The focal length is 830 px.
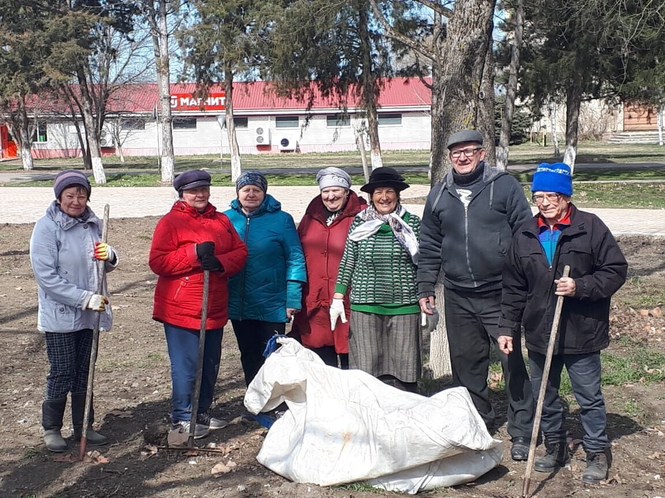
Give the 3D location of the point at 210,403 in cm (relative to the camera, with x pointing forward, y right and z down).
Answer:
(507, -75, 94)

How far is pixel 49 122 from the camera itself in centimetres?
4759

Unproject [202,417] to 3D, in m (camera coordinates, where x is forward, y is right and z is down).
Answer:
(5.06, -0.79, 1.03)

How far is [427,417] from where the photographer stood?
3.94 metres

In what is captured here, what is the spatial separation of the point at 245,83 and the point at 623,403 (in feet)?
81.2

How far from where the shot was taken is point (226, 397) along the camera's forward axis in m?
5.85

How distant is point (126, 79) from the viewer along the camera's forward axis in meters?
33.3

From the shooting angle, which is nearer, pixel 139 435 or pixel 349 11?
pixel 139 435

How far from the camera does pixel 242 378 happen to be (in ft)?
20.7

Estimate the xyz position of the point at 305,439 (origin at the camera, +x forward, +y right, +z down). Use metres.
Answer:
(4.12, -0.13, 0.95)

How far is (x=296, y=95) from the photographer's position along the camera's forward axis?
27438 millimetres

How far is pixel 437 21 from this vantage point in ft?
72.3

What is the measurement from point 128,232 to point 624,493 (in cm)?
1130

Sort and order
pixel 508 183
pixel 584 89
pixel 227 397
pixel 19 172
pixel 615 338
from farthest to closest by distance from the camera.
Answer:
pixel 19 172 → pixel 584 89 → pixel 615 338 → pixel 227 397 → pixel 508 183

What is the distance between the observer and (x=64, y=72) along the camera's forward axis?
26.9 metres

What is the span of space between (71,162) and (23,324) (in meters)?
42.4

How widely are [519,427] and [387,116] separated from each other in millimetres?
49277

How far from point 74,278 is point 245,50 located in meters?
23.2

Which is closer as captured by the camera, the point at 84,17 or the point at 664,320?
the point at 664,320

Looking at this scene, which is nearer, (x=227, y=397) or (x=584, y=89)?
(x=227, y=397)

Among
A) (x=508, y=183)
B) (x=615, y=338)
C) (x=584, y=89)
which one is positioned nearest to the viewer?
(x=508, y=183)

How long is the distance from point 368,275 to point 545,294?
107cm

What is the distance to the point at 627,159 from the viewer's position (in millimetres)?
35719
